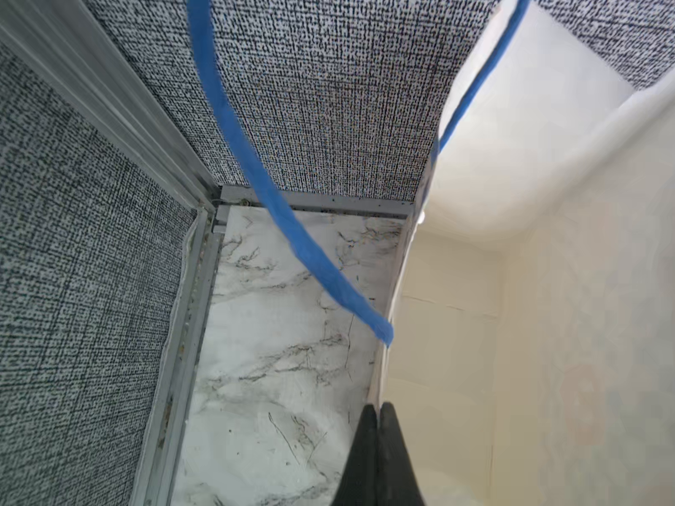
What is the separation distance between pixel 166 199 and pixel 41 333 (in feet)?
0.59

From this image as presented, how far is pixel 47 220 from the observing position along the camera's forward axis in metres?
0.26

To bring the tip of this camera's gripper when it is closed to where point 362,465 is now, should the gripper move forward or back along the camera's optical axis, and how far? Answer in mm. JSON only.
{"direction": "back", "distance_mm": 25}

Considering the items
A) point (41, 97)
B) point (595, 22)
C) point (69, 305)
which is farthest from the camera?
point (69, 305)

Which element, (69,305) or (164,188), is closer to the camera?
(69,305)

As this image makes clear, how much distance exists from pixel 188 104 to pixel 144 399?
1.058 feet

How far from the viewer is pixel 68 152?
0.27m

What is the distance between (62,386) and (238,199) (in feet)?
0.80

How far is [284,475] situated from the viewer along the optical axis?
30.6 centimetres

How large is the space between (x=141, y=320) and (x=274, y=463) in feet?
0.71

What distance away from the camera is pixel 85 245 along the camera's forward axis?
0.951ft

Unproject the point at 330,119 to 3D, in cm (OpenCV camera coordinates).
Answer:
(-0.5, -13.3, 30.7)

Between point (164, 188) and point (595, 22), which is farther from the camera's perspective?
point (164, 188)

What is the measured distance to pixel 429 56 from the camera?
23.7 centimetres

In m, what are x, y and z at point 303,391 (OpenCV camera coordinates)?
(-0.037, 0.150, 0.329)

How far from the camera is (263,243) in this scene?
382 mm

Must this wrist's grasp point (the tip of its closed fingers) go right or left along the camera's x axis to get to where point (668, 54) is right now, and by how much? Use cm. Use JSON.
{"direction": "right", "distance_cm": 27.4}

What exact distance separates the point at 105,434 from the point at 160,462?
0.06 m

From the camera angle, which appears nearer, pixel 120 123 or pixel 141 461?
pixel 120 123

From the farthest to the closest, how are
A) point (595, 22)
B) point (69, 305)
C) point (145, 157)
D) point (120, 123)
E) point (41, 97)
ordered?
1. point (145, 157)
2. point (120, 123)
3. point (69, 305)
4. point (41, 97)
5. point (595, 22)

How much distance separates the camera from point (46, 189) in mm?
255

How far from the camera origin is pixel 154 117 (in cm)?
30.8

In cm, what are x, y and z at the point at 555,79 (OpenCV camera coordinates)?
(13.6, -10.1, 16.1)

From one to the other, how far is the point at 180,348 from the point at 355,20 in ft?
1.23

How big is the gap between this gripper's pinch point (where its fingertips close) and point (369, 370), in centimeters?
25.6

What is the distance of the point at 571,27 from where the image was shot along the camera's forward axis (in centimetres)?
20.6

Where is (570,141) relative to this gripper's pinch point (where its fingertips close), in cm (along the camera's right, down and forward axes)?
(15.5, -12.7, 9.1)
